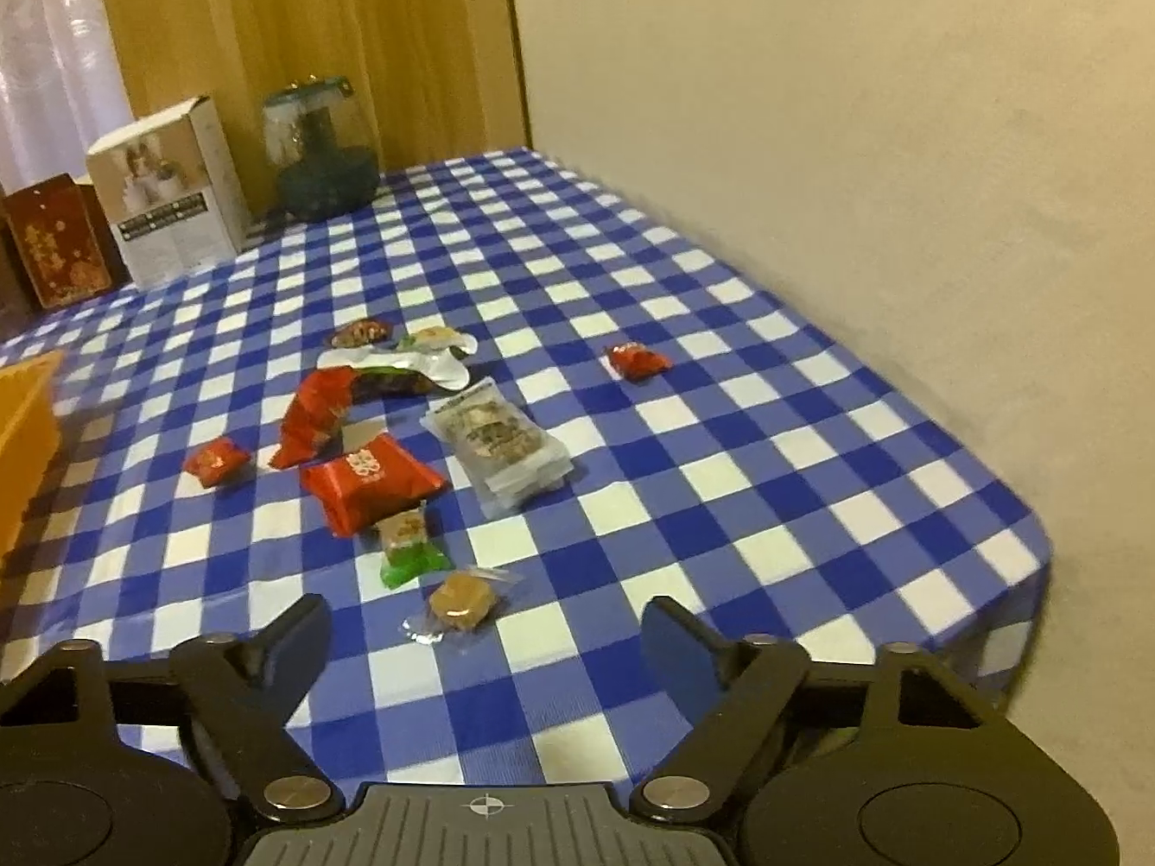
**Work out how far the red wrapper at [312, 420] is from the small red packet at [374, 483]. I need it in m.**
0.064

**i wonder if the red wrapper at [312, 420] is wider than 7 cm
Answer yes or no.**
No.

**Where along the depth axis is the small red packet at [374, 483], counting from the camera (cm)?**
30.9

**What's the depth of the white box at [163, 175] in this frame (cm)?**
59.7

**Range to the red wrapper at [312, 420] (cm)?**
34.7

